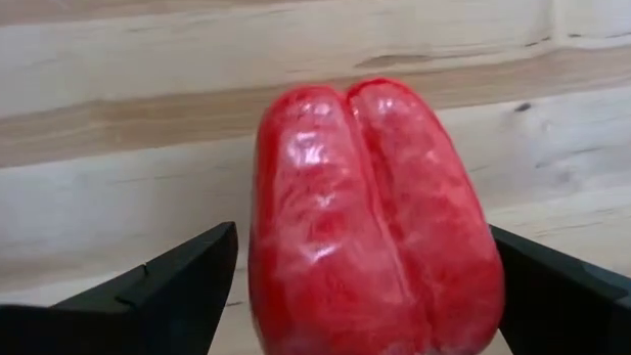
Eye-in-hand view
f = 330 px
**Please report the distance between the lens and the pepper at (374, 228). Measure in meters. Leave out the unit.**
0.075

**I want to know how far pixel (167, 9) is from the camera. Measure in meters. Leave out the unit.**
0.112

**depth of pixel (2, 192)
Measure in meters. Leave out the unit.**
0.115

